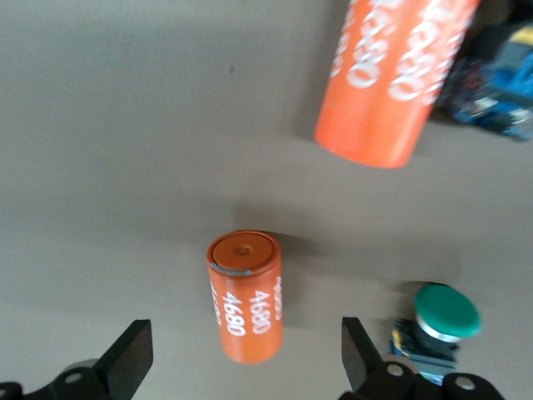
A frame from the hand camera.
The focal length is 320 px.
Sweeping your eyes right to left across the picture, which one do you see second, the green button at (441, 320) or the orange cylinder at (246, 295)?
the orange cylinder
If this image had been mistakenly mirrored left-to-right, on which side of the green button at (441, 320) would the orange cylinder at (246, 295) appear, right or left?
right
